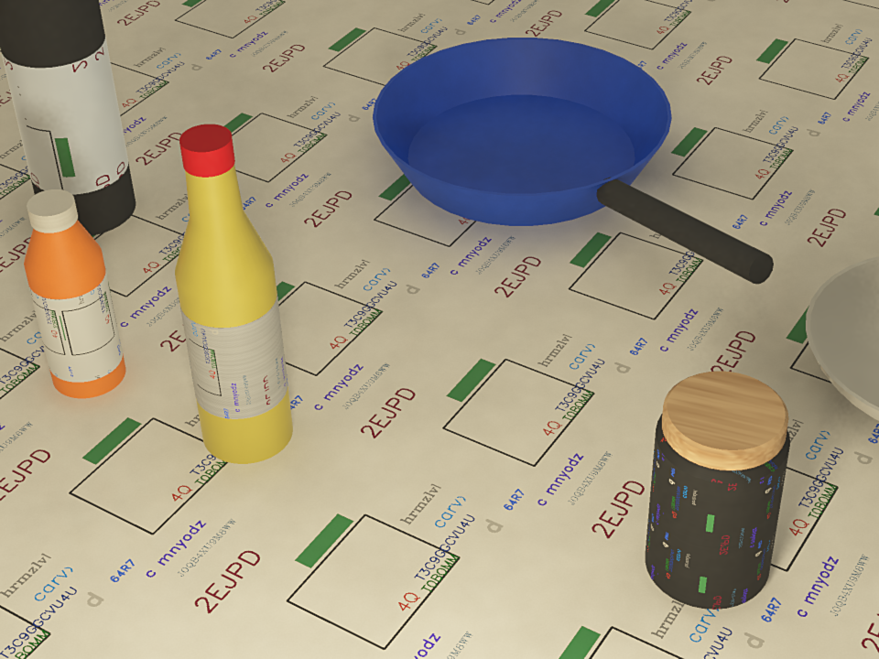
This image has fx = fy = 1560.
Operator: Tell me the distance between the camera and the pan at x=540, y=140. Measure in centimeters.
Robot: 129.3 cm
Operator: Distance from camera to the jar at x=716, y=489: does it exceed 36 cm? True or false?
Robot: true
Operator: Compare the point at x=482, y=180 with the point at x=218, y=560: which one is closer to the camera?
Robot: the point at x=218, y=560
